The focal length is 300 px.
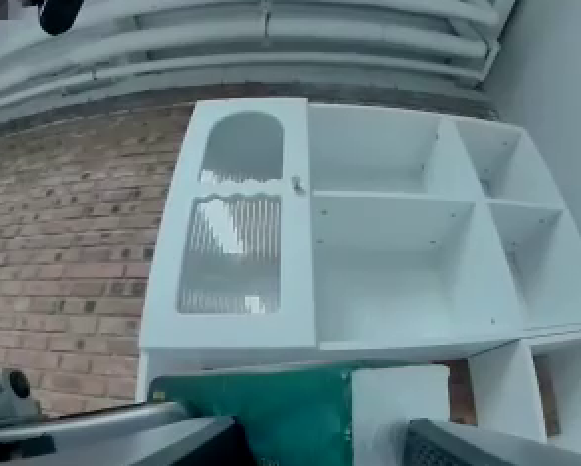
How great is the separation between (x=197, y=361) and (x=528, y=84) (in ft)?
5.16

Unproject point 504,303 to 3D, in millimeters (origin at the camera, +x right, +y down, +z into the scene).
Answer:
(422, 134, 494)

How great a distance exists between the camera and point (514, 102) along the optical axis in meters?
1.12

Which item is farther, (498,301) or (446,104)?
(446,104)

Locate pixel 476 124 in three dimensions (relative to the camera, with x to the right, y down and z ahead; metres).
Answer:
(0.546, -0.341, 0.784)

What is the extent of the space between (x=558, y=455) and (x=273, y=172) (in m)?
0.66

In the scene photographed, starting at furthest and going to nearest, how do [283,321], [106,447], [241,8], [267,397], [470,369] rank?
[241,8]
[470,369]
[283,321]
[267,397]
[106,447]

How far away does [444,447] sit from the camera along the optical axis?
6.9 centimetres

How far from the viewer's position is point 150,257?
883mm

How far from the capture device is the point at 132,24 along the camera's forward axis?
1167 millimetres

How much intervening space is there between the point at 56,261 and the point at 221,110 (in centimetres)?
73.1

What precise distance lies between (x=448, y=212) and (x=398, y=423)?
2.147 feet

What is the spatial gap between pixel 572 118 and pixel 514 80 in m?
0.43

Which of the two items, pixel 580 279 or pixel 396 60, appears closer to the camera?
pixel 580 279

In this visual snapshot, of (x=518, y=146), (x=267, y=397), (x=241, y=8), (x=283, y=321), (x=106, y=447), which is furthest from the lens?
(x=241, y=8)

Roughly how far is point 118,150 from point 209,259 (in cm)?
89.5

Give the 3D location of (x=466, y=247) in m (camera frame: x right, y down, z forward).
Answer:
(0.419, 0.029, 0.644)

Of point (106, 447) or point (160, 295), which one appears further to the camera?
point (160, 295)

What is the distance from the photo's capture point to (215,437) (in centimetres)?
9.0

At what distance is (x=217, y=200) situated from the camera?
60.7cm

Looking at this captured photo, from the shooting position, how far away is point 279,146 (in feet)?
2.32

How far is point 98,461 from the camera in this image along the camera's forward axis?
0.06 meters

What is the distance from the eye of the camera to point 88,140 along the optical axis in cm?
120.8
